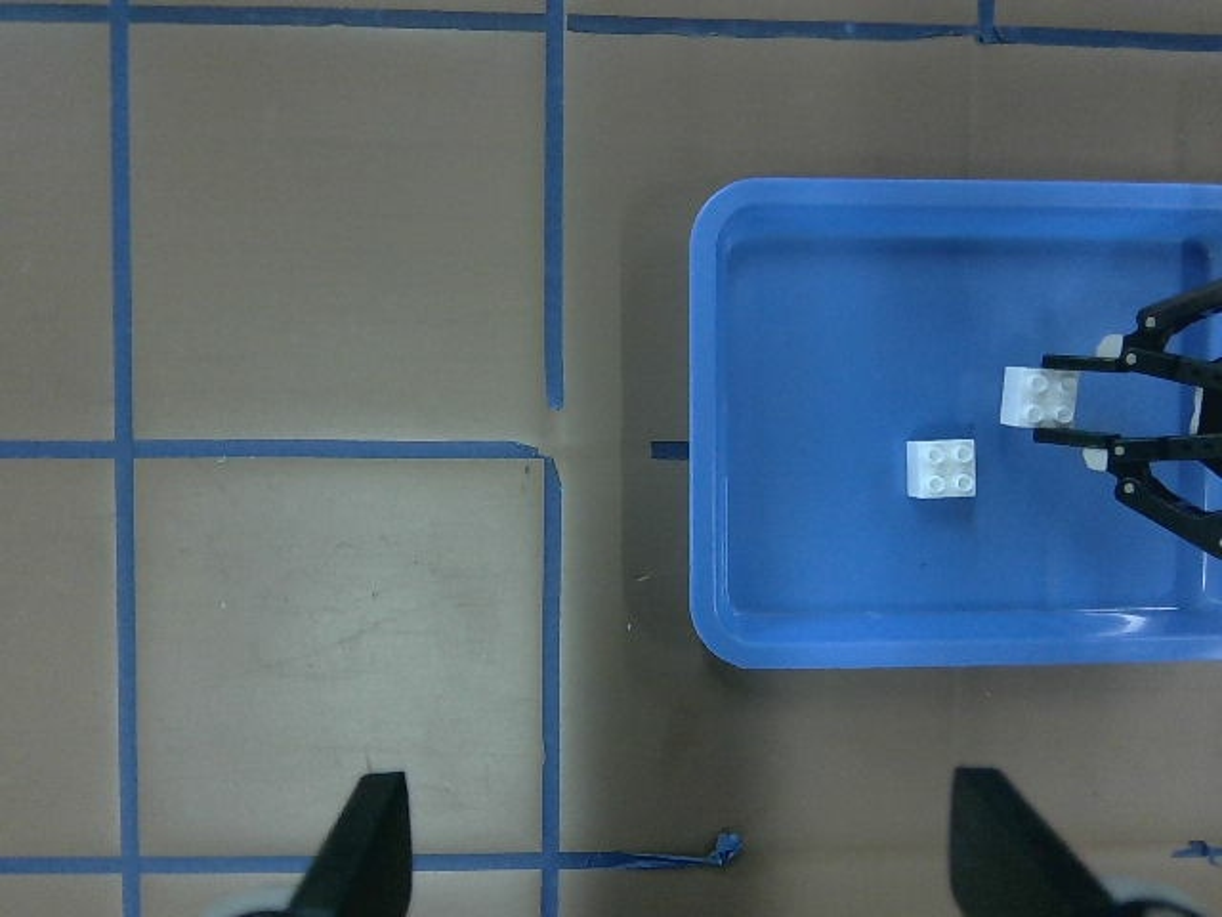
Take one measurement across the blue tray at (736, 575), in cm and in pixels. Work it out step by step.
True size ≈ 25.8 cm
Opposite edges: (955, 182), (955, 665)
Apparent size = 665 - 182 = 483 px
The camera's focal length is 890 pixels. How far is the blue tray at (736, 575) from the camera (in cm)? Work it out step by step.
Depth = focal length * true size / apparent size = 890 * 25.8 / 483 = 47.5 cm
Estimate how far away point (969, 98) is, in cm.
48.8
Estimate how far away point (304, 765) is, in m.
0.511
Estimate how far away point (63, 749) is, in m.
0.508
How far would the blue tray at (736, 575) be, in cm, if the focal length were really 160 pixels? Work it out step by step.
Depth = focal length * true size / apparent size = 160 * 25.8 / 483 = 8.5 cm
